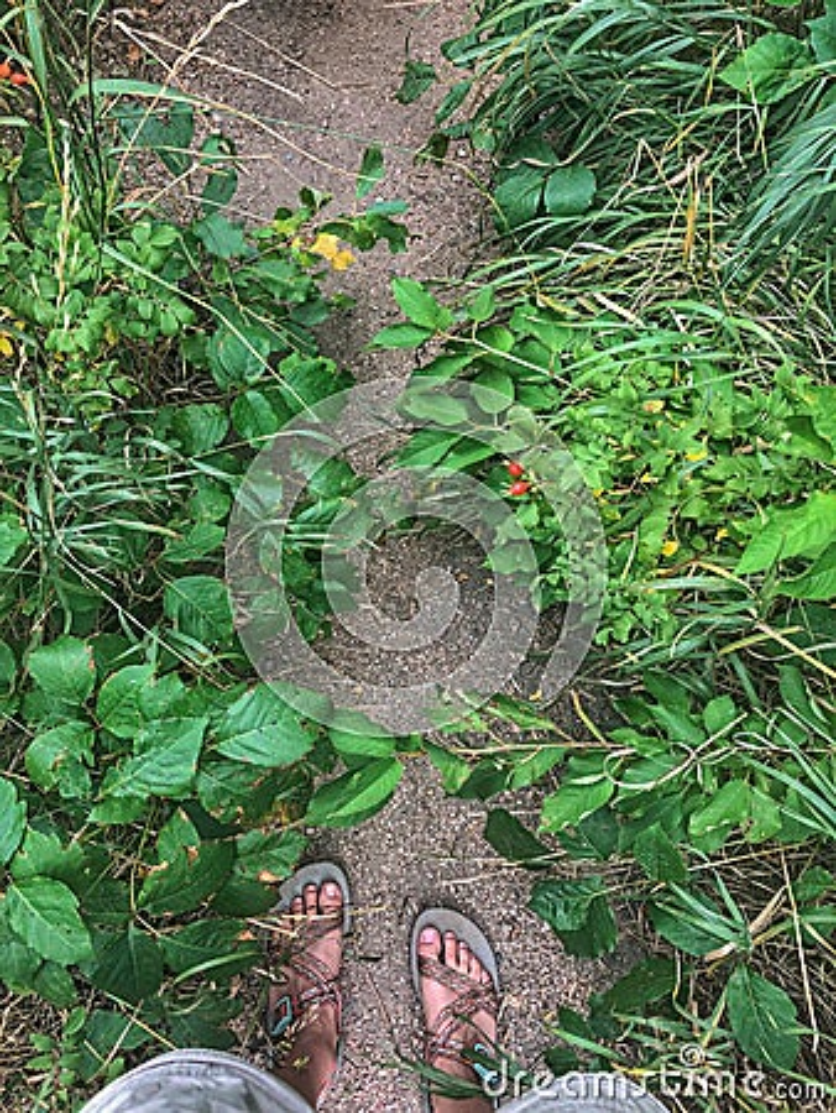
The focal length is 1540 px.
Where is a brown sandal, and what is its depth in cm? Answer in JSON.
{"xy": [307, 963], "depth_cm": 160.2}
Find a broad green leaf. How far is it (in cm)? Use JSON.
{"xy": [159, 760], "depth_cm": 130.4}
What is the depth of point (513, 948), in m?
1.621
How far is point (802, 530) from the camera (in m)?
1.331
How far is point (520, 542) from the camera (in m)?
1.479
